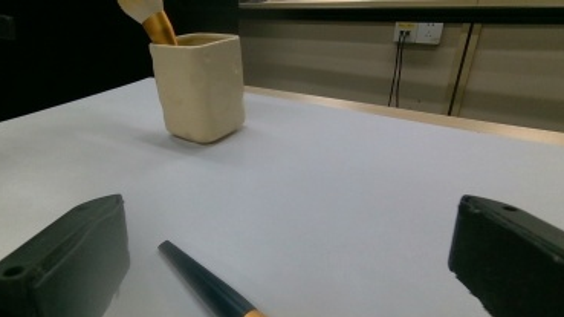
the cream square cup width	9.3 centimeters
lens-to-cream square cup distance	33.4 centimeters
